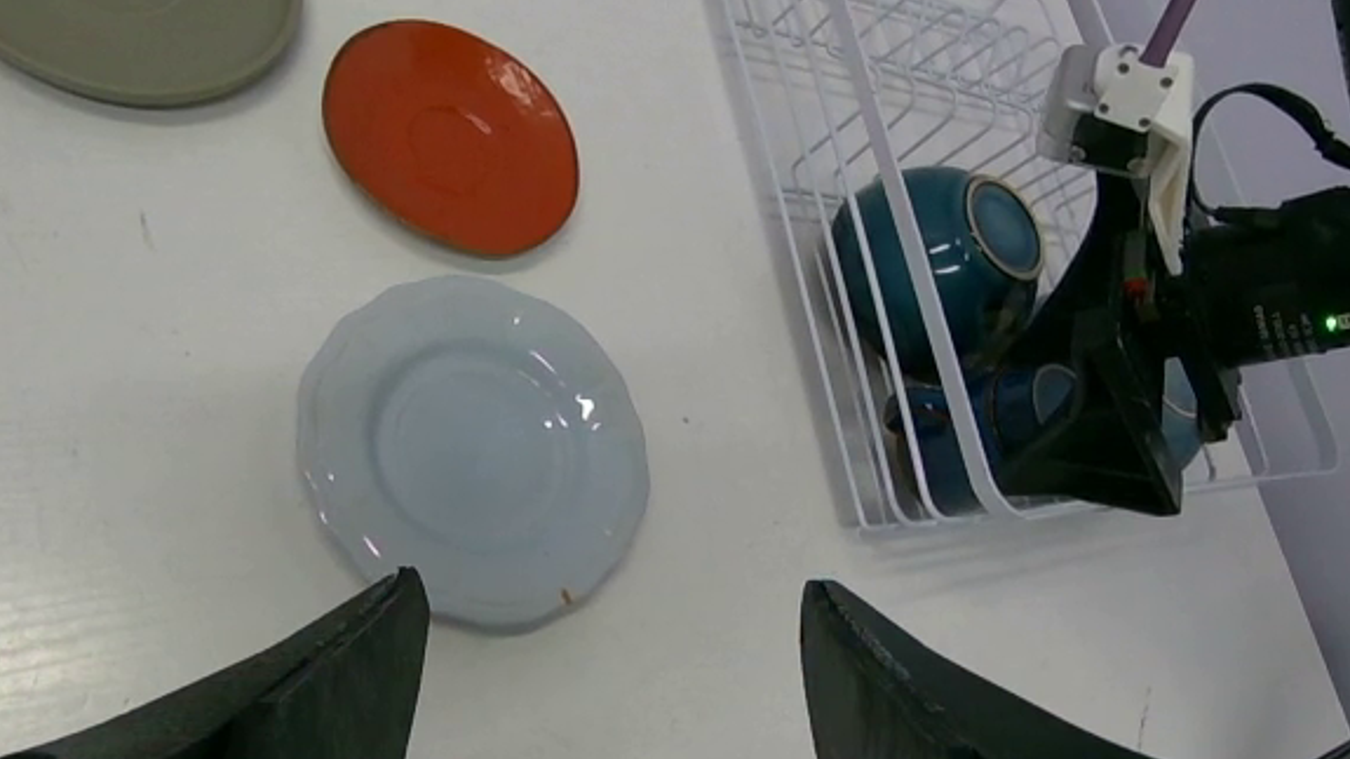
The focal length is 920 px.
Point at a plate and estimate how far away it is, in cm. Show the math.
Location: (470, 438)
Endpoints: (308, 366), (635, 530)
Span in the image = sqrt((635 - 308)^2 + (530 - 366)^2) = 366 px
Physical span: about 15.4 cm
Distance from the camera = focal length * physical span / span in the image = 920 * 15.4 / 366 = 38.7 cm
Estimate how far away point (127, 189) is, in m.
0.357
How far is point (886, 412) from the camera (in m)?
0.484
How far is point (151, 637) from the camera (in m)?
0.317
